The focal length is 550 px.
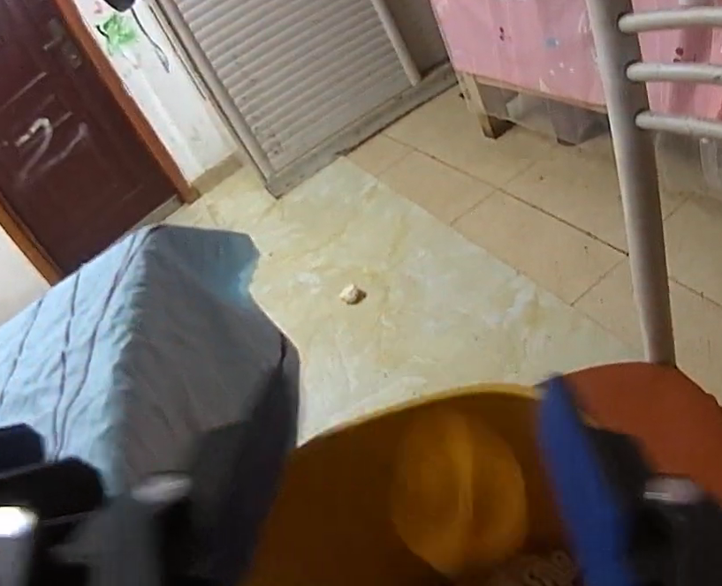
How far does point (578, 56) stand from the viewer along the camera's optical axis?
43.75 inches

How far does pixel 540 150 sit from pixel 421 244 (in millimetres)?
489

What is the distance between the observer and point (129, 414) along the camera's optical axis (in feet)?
0.75

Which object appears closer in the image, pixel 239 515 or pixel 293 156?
pixel 239 515

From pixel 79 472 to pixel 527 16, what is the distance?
136.9 cm

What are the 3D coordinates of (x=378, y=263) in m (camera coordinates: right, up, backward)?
(0.050, 0.084, -1.537)

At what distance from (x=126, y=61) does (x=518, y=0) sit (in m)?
1.83

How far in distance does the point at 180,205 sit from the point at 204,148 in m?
0.31

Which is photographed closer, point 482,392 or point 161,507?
point 161,507

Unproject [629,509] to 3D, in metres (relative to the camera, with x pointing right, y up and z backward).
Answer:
(0.039, -0.033, -0.069)

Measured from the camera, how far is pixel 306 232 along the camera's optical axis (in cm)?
184.7

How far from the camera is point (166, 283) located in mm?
330

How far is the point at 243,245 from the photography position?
1.569 ft

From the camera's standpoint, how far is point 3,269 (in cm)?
235.1

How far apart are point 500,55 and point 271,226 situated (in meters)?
1.04

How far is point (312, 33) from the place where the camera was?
1.89 m

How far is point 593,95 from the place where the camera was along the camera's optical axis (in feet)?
3.75

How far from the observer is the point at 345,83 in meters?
2.04

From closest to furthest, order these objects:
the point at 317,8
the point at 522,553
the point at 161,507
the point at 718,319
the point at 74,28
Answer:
the point at 161,507
the point at 522,553
the point at 718,319
the point at 317,8
the point at 74,28

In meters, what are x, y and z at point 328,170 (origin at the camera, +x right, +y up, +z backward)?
(-0.133, 0.480, -2.111)

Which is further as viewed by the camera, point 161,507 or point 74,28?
point 74,28

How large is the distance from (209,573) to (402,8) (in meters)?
2.29

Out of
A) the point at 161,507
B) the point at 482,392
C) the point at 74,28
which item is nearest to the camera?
the point at 161,507
